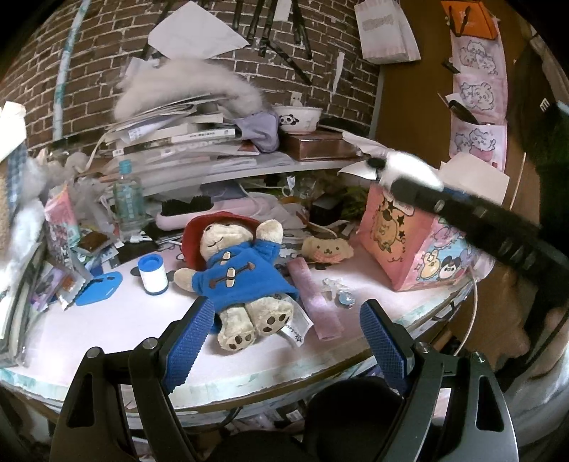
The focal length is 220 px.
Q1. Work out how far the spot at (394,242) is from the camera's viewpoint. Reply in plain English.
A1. Measured from the camera, the spot at (394,242) is 10.3 inches away.

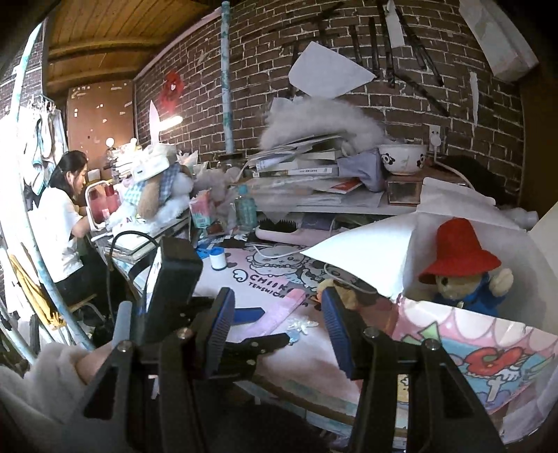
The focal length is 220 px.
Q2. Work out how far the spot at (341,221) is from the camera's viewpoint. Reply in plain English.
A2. Measured from the camera, the spot at (341,221) is 18.0 inches away.

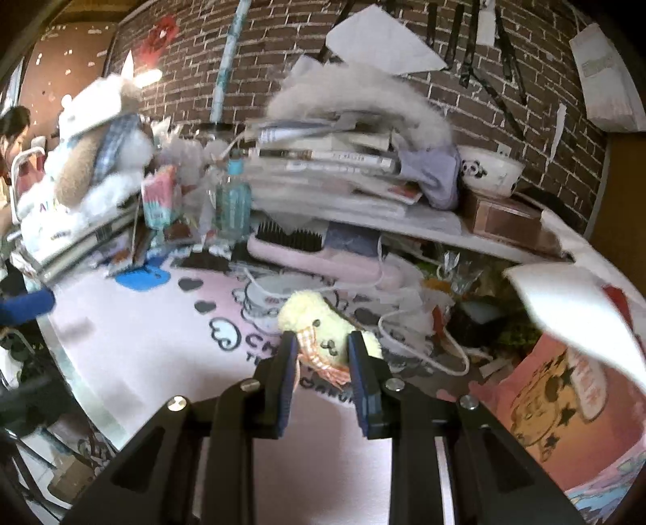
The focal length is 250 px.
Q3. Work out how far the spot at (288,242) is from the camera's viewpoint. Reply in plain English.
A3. Measured from the camera, the spot at (288,242) is 11.2 inches away.

